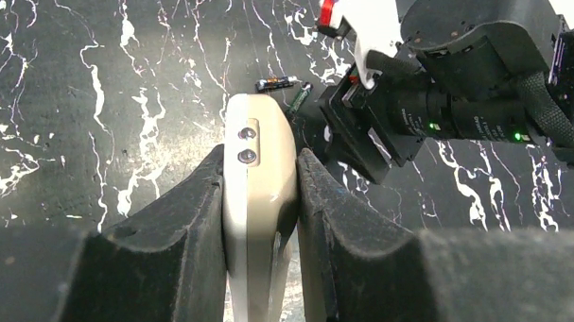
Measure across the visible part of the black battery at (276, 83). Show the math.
Physical size ≈ 4.7 cm
Edge pixels: (255, 87), (298, 80)
Size in the image = √((298 − 255)² + (87 − 80)²) = 44 px
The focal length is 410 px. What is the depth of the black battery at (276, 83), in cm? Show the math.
Distance = focal length × physical size / size in the image = 410 × 4.7 / 44 = 43.8 cm
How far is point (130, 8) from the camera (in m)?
0.41
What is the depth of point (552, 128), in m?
0.22
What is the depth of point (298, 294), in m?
0.38
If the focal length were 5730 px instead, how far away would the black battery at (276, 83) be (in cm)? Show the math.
Distance = focal length × physical size / size in the image = 5730 × 4.7 / 44 = 612.1 cm
